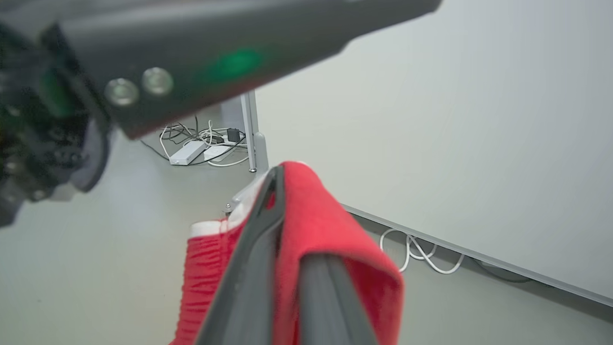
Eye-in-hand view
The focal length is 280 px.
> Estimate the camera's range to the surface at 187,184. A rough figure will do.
About 107 cm.
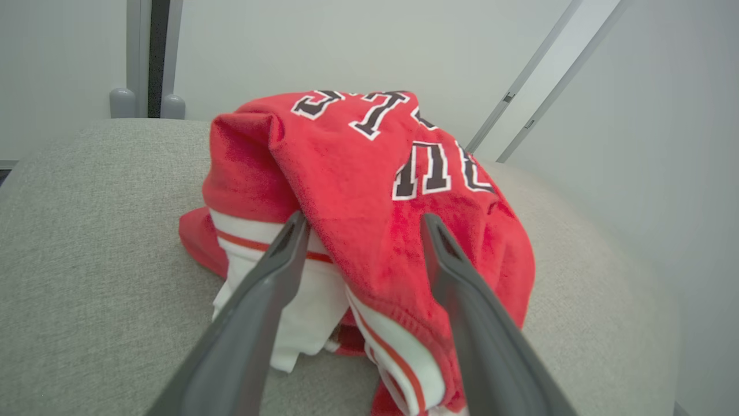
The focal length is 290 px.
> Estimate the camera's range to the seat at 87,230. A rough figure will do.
About 17 cm.
